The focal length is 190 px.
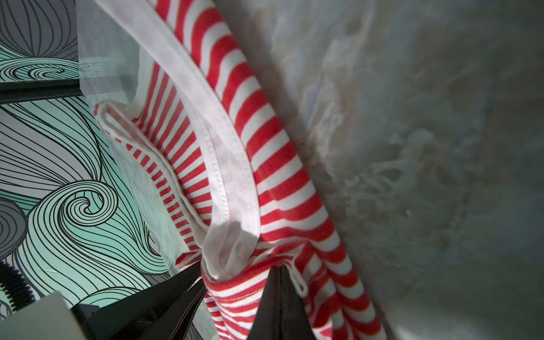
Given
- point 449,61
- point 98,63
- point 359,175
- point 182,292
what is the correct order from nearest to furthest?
point 449,61, point 359,175, point 182,292, point 98,63

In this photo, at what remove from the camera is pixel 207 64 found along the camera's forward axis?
68 millimetres

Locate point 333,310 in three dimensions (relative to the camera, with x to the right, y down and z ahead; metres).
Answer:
(0.021, 0.052, 0.073)

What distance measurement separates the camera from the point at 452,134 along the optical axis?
41 mm

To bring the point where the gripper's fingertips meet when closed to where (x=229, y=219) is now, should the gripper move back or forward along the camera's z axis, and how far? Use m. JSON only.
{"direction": "forward", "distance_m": 0.022}

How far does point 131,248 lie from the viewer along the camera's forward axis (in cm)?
54.9

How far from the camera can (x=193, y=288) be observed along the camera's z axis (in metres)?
0.159

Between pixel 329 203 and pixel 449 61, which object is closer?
pixel 449 61

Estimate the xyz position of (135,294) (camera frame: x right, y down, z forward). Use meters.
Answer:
(-0.109, 0.090, 0.144)

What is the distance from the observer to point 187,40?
6.7 centimetres

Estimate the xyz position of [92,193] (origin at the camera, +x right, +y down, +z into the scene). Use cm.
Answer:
(-48.3, 6.3, 49.4)

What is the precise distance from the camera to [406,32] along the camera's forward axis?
0.040 m

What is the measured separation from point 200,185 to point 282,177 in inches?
3.32

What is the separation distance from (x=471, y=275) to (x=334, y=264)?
0.036 metres

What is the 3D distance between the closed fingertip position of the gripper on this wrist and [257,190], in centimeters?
4.2

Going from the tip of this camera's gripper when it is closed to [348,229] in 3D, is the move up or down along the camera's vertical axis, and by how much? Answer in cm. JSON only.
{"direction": "up", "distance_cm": 3.0}

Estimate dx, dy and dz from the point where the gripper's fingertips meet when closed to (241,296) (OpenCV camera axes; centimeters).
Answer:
(-1.9, 1.3, 0.6)

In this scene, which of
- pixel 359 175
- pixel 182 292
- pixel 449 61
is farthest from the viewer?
pixel 182 292

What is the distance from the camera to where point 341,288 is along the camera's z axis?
0.234 ft

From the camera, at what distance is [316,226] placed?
6.9 centimetres

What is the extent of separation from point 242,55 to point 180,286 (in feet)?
0.569

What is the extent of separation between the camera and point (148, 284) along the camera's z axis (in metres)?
0.581

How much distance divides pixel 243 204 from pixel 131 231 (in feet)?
2.058

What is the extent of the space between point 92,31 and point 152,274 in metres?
0.622

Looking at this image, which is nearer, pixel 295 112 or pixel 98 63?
pixel 295 112

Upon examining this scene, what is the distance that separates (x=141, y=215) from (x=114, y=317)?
527 millimetres
